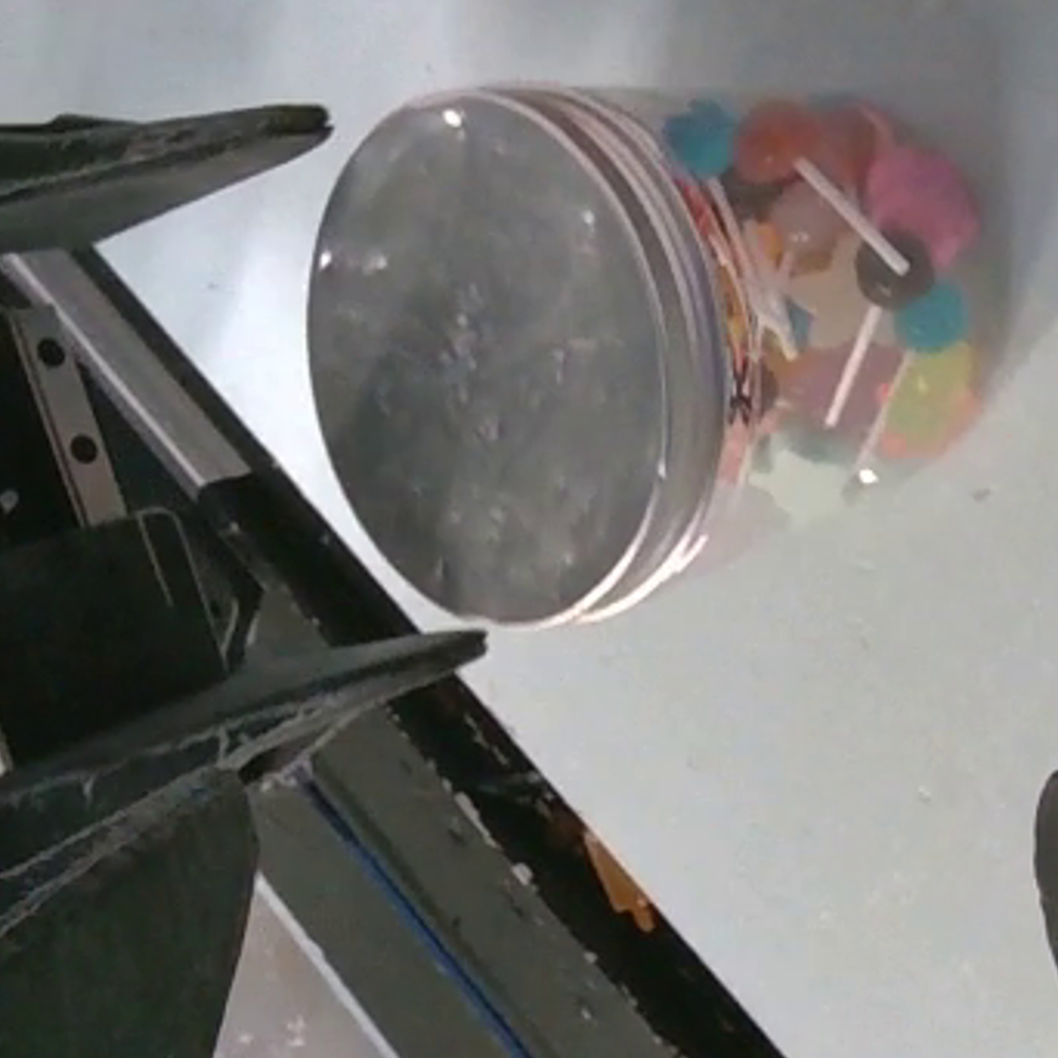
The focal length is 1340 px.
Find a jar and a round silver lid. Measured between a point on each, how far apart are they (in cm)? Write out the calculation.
Jar: at (648, 320), depth ~ 18.3 cm
Round silver lid: at (493, 320), depth ~ 20.4 cm
Difference in the image plane ~ 2.4 cm
Depth difference = 20.4 - 18.3 = 2.1 cm
Total distance = sqrt(difference in the image plane**2 + depth difference**2) = sqrt(2.4**2 + 2.1**2) = 3.2 cm
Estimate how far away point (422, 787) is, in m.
0.421
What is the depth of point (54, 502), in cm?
26.5
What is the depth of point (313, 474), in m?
0.415
